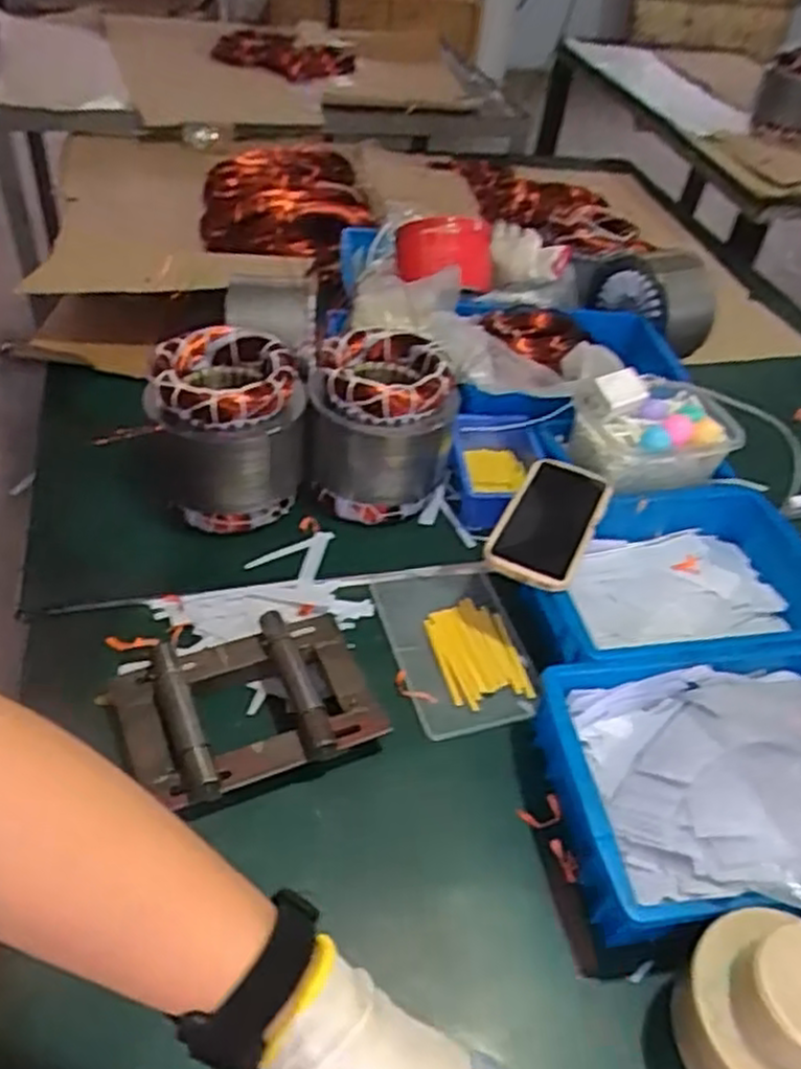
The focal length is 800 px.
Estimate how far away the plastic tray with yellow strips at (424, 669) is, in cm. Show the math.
Edges: (427, 576), (483, 731)
Real size: about 15.4 cm
Size in the image = sqrt((483 - 427)^2 + (731 - 576)^2) = 165 px
Depth = focal length * real size / size in the image = 800 * 15.4 / 165 = 74.7 cm
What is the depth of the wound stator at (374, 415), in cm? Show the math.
Edges: (373, 328), (373, 526)
Real size: about 20.7 cm
Size in the image = 526 - 328 = 198 px
Depth = focal length * real size / size in the image = 800 * 20.7 / 198 = 83.6 cm
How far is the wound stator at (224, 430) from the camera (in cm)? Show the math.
Edges: (224, 325), (224, 534)
Real size: about 21.1 cm
Size in the image = 534 - 325 = 209 px
Depth = focal length * real size / size in the image = 800 * 21.1 / 209 = 80.8 cm
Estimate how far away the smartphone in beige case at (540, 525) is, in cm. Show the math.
Edges: (576, 466), (518, 581)
Real size: about 12.0 cm
Size in the image = sqrt((576 - 518)^2 + (581 - 466)^2) = 129 px
Depth = focal length * real size / size in the image = 800 * 12.0 / 129 = 74.4 cm
